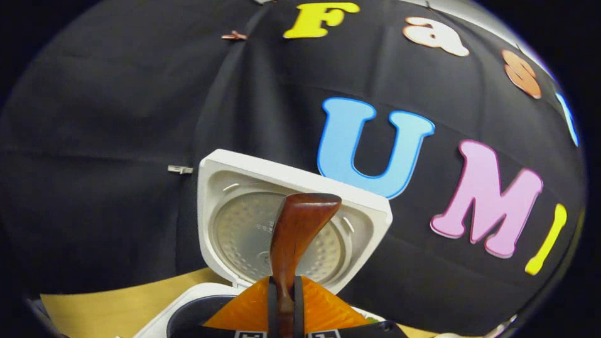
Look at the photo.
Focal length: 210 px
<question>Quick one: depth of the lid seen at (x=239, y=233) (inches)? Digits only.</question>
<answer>9.1</answer>
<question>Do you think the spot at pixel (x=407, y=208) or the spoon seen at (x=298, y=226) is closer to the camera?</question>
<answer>spoon seen at (x=298, y=226)</answer>
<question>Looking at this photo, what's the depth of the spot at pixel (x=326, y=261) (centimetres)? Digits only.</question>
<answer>21.8</answer>
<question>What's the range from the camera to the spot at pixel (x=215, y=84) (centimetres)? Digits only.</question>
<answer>72.6</answer>
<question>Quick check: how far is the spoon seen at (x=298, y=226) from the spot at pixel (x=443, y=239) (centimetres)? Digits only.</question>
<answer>55.4</answer>
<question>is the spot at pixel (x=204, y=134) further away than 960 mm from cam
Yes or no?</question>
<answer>no</answer>
